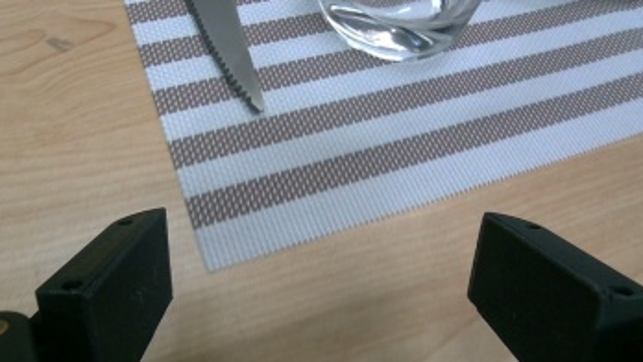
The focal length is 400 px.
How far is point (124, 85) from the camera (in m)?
0.14
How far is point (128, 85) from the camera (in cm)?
14.6
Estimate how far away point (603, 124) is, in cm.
16.0
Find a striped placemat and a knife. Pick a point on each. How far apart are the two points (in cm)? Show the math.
Striped placemat: at (377, 135), depth: about 14.7 cm
Knife: at (233, 58), depth: about 15.1 cm
Gap across the image: about 6.1 cm
Depth gap = 15.1 - 14.7 = 0.4 cm
Straight-line distance = sqrt(gap across the image^2 + depth gap^2) = sqrt(6.1^2 + 0.4^2) = 6.1 cm
